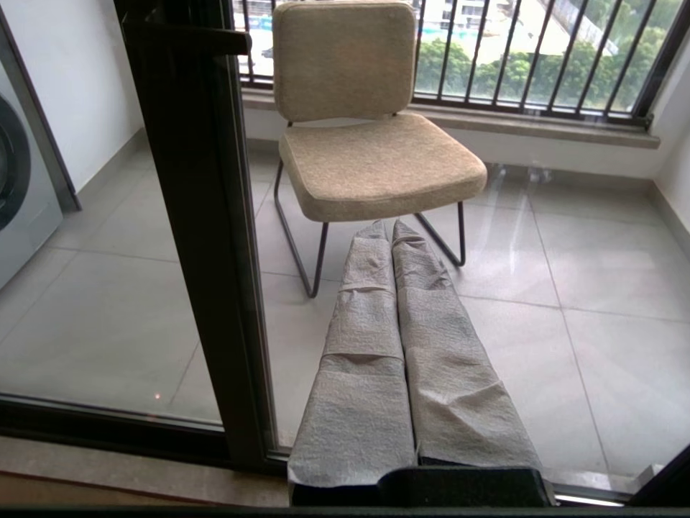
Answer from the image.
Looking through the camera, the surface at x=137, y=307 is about 1.50 metres away.
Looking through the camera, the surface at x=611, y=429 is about 1.25 metres away.
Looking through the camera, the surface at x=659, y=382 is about 1.36 metres away.
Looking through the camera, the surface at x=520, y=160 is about 2.08 metres away.
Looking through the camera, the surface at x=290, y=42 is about 1.55 metres away.
